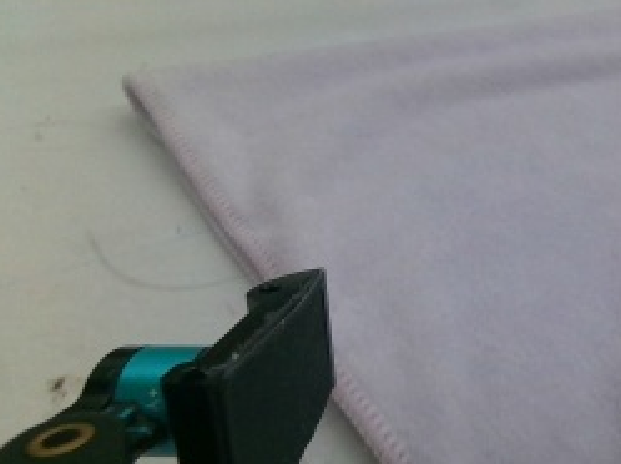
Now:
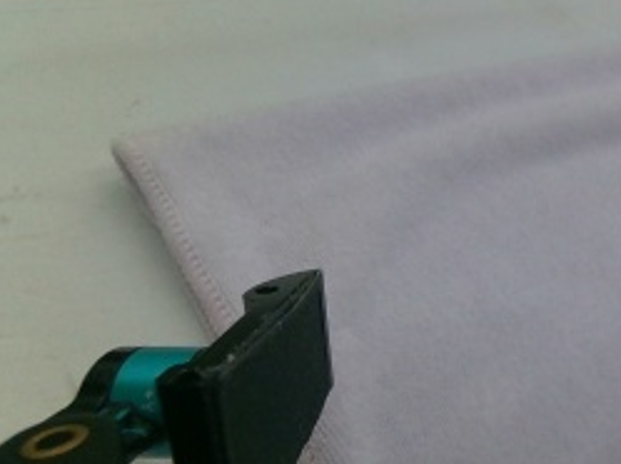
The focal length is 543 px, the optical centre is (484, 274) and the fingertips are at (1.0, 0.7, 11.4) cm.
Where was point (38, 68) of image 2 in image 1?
[63, 44]
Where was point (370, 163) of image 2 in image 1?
[334, 96]
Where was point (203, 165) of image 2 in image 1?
[196, 94]
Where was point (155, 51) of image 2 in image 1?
[159, 31]
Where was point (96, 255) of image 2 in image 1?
[112, 158]
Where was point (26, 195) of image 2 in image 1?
[55, 122]
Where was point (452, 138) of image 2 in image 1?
[405, 79]
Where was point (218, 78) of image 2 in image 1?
[210, 45]
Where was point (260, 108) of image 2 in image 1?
[244, 61]
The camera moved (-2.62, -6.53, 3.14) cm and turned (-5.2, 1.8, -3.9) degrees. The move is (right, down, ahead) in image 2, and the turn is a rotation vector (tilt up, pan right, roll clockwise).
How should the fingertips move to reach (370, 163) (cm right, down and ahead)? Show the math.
In image 1: (334, 96)
Lens distortion: small
Corrected for the turn = (334, 96) rotated by (5.2, -1.8, 3.9) degrees = (324, 27)
Parallax in y = 27 - 163 = -136 px
Pixels from centre = 27 - 274 = -247 px
Depth = (focal length × move down - pixels from centre × move ahead) / parallax = (543 × (-6.53) - (-247) × 3.14) / (-136) = (-3545.79 - (-775.58)) / (-136) = -2770.21 / (-136) = 20.4 cm
Right of the camera = (x - centre x) × depth / focal length = (370 - 484) × 20.4 / 543 = -4.3 cm
Down from the camera = (y - centre y) × depth / focal length = (163 - 274) × 20.4 / 543 = -4.2 cm
From the fingertips = (right, down, depth) - fingertips = (-4.3, -4.2, 20.4) - (1.0, 0.7, 11.4) = (-5.3, -4.9, 9.0) cm
Would the fingertips close on that exact spot? no
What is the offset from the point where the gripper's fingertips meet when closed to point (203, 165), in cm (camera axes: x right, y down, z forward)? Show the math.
In image 1: (196, 94)
Lens distortion: small
Corrected for the turn = (196, 94) rotated by (5.2, -1.8, 3.9) degrees = (178, 13)
Parallax in y = 13 - 165 = -152 px
Pixels from centre = 13 - 274 = -261 px
Depth = (focal length × move down - pixels from centre × move ahead) / parallax = (543 × (-6.53) - (-261) × 3.14) / (-152) = (-3545.79 - (-819.54)) / (-152) = -2726.25 / (-152) = 17.9 cm
Right of the camera = (x - centre x) × depth / focal length = (203 - 484) × 17.9 / 543 = -9.3 cm
Down from the camera = (y - centre y) × depth / focal length = (165 - 274) × 17.9 / 543 = -3.6 cm
From the fingertips = (right, down, depth) - fingertips = (-9.3, -3.6, 17.9) - (1.0, 0.7, 11.4) = (-10.3, -4.3, 6.5) cm
Would the fingertips close on that exact spot? no
